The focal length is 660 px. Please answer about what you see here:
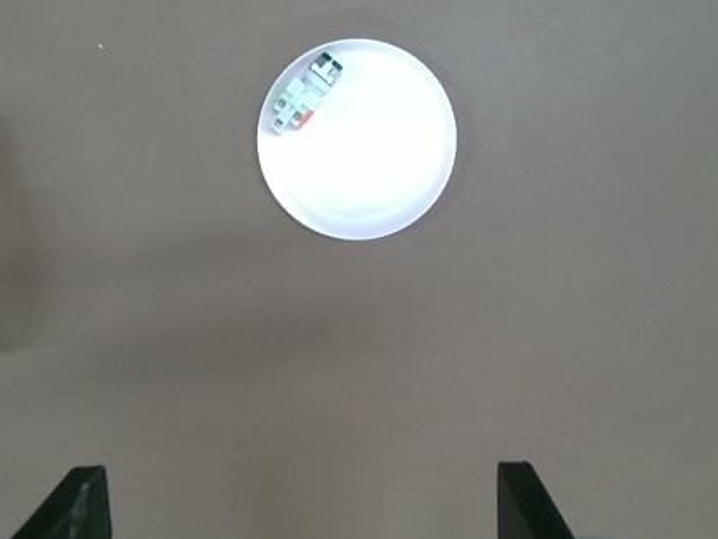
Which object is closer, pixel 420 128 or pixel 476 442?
pixel 420 128

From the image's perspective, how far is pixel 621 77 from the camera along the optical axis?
0.60 meters

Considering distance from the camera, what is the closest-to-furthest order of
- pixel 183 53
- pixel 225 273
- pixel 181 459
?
1. pixel 183 53
2. pixel 225 273
3. pixel 181 459

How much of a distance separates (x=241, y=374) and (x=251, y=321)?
57mm

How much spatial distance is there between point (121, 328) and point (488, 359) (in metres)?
0.37

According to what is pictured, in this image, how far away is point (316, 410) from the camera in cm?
67.7

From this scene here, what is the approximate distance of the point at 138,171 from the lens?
0.63 m

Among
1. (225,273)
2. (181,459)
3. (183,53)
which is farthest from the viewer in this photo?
(181,459)

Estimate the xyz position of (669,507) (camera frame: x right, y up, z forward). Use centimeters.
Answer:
(31.8, -24.4, 69.1)

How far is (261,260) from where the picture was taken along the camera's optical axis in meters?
0.65

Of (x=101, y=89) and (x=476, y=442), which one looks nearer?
(x=101, y=89)

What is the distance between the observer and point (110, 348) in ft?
2.19

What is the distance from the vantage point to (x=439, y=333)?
2.157ft

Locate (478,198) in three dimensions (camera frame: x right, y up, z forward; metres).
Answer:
(0.113, 0.068, 0.629)

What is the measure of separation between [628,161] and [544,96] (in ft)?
0.33

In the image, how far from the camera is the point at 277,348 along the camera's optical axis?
0.66 metres

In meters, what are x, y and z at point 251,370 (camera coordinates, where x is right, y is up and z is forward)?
(-0.109, -0.102, 0.670)

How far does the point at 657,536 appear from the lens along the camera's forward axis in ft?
2.29

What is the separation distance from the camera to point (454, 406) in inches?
26.50

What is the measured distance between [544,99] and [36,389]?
58.4 centimetres

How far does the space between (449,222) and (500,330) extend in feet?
0.39

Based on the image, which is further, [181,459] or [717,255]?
[181,459]

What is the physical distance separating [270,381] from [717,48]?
528 millimetres
